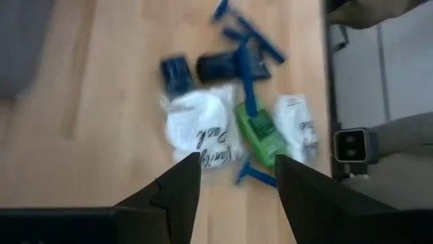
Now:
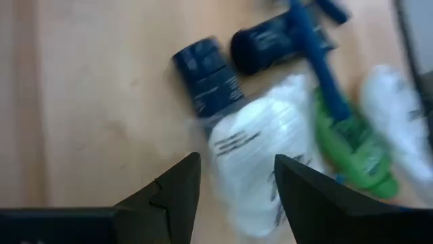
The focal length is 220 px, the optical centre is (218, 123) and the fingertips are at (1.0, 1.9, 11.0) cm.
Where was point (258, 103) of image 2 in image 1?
[199, 93]
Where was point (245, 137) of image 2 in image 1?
[185, 107]
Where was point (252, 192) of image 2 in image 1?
[187, 140]
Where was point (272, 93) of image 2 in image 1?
[210, 90]
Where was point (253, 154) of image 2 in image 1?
[189, 118]
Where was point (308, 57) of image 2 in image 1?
[242, 78]
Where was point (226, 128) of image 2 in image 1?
[176, 101]
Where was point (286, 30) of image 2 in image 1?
[233, 61]
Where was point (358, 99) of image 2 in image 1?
[270, 109]
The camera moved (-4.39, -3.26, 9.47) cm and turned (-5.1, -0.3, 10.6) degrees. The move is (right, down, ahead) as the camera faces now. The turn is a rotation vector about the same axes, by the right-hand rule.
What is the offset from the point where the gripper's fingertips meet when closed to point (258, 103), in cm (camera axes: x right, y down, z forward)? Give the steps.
Same point in image 1: (199, 93)
Lens distortion: small
Without the rotation = (199, 93) rotated by (5.1, 0.3, -10.6) degrees = (193, 77)
Shift in x = 193 - 258 = -65 px
Pixels from centre = 193 - 218 = -25 px
Depth = (focal length * move right - pixels from centre * move ahead) / shift = (220 * (-4.39) - (-25) * 9.47) / (-65) = (-965.8 - (-236.75)) / (-65) = -729.05 / (-65) = 11.2 cm
Right of the camera = (x - centre x) * depth / focal length = (258 - 218) * 11.2 / 220 = 2.0 cm
Down from the camera = (y - centre y) * depth / focal length = (103 - 123) * 11.2 / 220 = -1.0 cm
From the fingertips = (right, down, depth) - fingertips = (2.0, -1.0, 11.2) - (1.0, 1.9, 11.0) = (1.0, -2.9, 0.2) cm
Between the fingers? no
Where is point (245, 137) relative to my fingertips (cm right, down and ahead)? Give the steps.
Same point in image 1: (185, 107)
Lens distortion: small
Without the rotation = (185, 107) rotated by (5.1, 0.3, -10.6) degrees = (182, 94)
Shift in x = 182 - 245 = -63 px
Pixels from centre = 182 - 218 = -36 px
Depth = (focal length * move right - pixels from centre * move ahead) / shift = (220 * (-4.39) - (-36) * 9.47) / (-63) = (-965.8 - (-340.92)) / (-63) = -624.88 / (-63) = 9.9 cm
Right of the camera = (x - centre x) * depth / focal length = (245 - 218) * 9.9 / 220 = 1.2 cm
Down from the camera = (y - centre y) * depth / focal length = (137 - 123) * 9.9 / 220 = 0.6 cm
From the fingertips = (right, down, depth) - fingertips = (1.2, 0.6, 9.9) - (1.0, 1.9, 11.0) = (0.2, -1.3, -1.1) cm
Between the fingers? maybe
